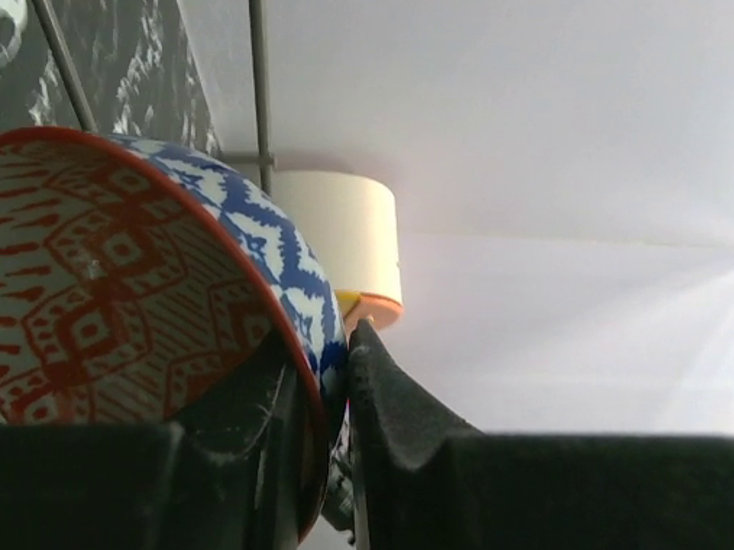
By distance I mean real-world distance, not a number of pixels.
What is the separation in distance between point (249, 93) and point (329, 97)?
0.086 metres

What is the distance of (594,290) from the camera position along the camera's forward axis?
0.978 metres

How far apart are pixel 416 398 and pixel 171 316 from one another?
0.098 m

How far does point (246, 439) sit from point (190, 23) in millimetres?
490

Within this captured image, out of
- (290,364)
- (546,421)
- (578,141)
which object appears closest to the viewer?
(290,364)

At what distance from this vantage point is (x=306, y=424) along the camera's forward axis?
115mm

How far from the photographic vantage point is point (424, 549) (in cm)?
4.6

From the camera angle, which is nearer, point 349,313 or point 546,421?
point 349,313

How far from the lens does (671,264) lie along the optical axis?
3.287 feet

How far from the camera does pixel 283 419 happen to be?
87 millimetres

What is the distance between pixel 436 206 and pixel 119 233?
0.761m

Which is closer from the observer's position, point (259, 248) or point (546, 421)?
point (259, 248)

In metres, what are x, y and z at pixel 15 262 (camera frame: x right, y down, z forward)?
(-0.096, -0.003, 0.148)

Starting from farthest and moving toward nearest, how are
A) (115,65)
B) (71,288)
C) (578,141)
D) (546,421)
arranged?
(546,421) → (578,141) → (115,65) → (71,288)

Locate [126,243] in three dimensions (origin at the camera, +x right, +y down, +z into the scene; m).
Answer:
(-0.066, -0.009, 0.152)

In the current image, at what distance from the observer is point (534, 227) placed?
96.4 cm

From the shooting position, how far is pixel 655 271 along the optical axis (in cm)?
99.6

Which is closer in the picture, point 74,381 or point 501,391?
point 74,381

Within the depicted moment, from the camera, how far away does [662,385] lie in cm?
93.0

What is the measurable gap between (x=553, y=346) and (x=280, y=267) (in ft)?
2.944

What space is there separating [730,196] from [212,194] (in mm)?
938

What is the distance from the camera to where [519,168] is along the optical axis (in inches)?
30.33

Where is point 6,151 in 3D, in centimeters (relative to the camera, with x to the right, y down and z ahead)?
(-8.2, -2.8, 12.3)
